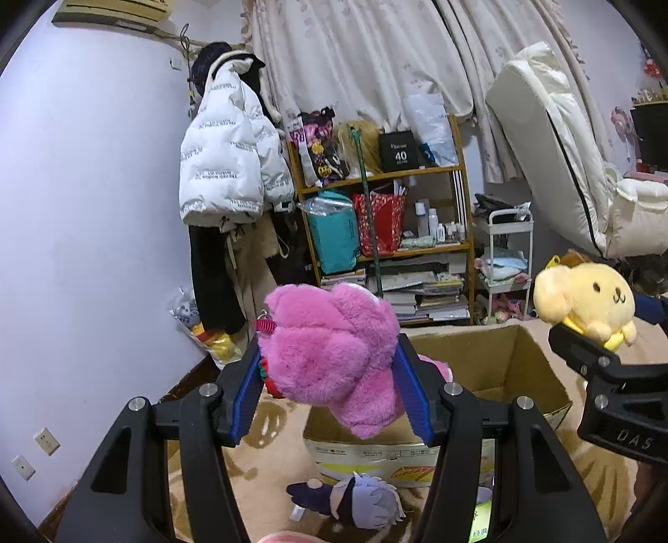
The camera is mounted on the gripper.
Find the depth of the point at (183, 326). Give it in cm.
95.8 cm.
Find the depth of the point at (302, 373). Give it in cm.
9.0 cm.
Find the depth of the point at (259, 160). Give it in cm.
79.9 cm.
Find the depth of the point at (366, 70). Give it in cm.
93.4 cm.
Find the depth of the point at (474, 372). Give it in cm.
28.3 cm.
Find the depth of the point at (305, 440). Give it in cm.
18.1 cm.
